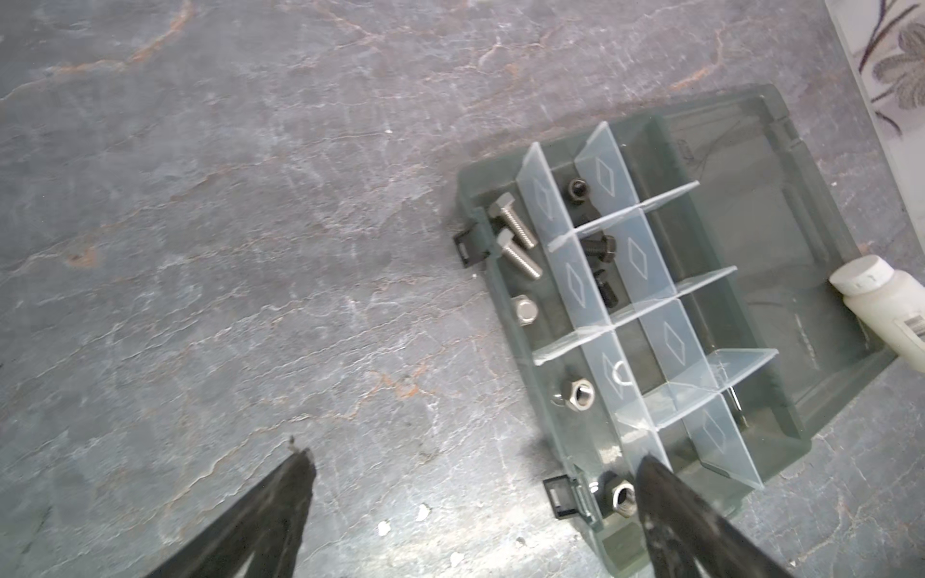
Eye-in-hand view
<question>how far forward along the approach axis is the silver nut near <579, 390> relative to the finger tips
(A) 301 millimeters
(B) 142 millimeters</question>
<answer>B</answer>
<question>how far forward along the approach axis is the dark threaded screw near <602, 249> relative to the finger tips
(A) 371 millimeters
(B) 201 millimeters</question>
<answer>B</answer>
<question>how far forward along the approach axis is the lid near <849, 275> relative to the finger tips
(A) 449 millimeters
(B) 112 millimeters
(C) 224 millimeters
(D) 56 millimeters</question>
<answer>C</answer>
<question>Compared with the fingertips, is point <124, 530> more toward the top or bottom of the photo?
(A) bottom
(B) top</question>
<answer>A</answer>
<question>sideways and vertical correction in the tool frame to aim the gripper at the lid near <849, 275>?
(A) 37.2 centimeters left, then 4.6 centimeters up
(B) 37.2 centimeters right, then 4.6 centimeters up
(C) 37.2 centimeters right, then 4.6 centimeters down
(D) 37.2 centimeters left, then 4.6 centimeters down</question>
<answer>C</answer>
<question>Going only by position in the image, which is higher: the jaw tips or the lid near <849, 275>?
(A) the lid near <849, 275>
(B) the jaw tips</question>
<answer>A</answer>
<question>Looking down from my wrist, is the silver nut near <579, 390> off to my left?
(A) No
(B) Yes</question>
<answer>A</answer>
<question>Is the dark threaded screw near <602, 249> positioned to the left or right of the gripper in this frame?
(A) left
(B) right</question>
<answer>B</answer>
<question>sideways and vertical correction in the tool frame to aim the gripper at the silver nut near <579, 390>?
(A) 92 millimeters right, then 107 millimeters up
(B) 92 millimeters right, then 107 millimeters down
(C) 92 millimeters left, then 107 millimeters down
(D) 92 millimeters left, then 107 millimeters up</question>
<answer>B</answer>
